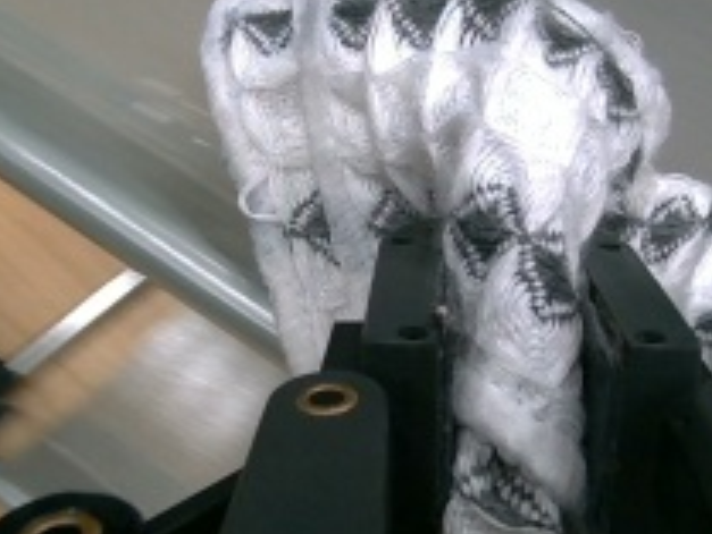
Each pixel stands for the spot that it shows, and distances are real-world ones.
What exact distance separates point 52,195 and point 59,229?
0.799ft

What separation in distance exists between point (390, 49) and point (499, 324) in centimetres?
5.6

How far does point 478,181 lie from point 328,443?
0.043 meters

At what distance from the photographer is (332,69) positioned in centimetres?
12.8

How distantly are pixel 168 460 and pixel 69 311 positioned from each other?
0.276 feet

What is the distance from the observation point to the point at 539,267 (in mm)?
89

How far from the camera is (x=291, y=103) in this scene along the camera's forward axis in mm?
142

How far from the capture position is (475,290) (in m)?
0.092

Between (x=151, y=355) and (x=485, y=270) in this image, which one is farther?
(x=151, y=355)

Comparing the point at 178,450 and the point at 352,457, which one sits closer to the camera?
the point at 352,457

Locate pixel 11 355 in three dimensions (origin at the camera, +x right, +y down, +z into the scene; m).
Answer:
(-0.138, 0.036, 0.316)

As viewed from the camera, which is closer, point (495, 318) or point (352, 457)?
point (352, 457)

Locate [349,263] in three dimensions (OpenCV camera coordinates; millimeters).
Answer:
(-1, -1, 123)

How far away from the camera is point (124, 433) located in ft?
0.992

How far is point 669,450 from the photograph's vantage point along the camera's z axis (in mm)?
75

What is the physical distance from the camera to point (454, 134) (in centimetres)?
10.6

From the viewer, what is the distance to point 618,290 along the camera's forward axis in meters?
0.085

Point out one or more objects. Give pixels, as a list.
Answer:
- cloth [482, 93]
